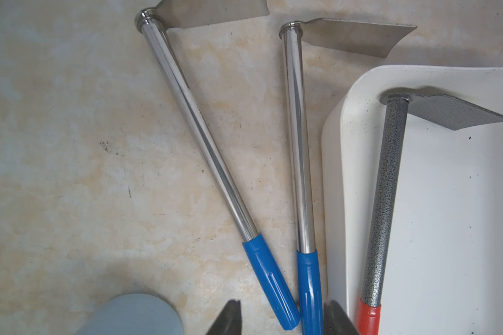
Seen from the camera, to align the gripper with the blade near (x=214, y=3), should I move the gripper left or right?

left

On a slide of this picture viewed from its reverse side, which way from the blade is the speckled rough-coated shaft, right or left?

left

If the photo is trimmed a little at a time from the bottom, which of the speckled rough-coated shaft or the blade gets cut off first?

the speckled rough-coated shaft

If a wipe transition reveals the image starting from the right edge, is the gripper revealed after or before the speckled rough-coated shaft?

after

